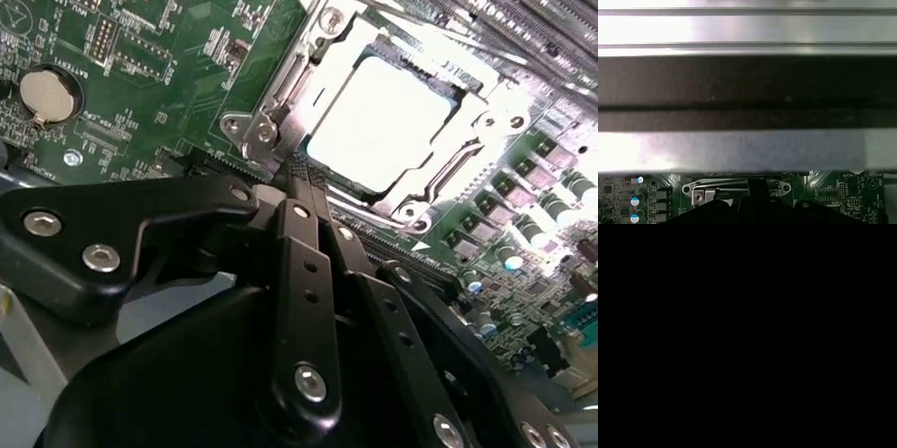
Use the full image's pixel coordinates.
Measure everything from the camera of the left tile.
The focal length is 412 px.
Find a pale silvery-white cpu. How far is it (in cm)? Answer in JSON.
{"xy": [380, 121], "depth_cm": 15.0}
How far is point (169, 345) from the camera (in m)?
0.07
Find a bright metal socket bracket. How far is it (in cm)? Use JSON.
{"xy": [278, 101], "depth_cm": 14.9}
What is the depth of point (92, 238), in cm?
7.5
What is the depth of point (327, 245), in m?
0.12
